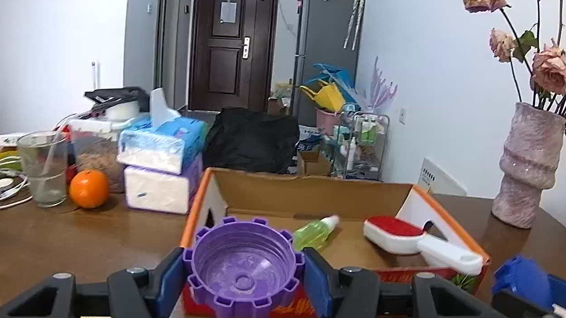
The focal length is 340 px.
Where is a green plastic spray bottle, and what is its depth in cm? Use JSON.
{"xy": [315, 232], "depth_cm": 42.1}
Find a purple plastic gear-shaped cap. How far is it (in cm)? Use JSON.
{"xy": [245, 269], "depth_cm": 14.4}
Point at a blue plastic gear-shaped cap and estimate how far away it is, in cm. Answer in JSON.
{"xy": [520, 275], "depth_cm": 15.1}
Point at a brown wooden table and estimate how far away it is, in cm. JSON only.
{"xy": [34, 255], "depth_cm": 36.2}
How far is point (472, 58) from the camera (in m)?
1.090
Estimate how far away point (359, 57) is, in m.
2.800
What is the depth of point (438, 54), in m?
1.397
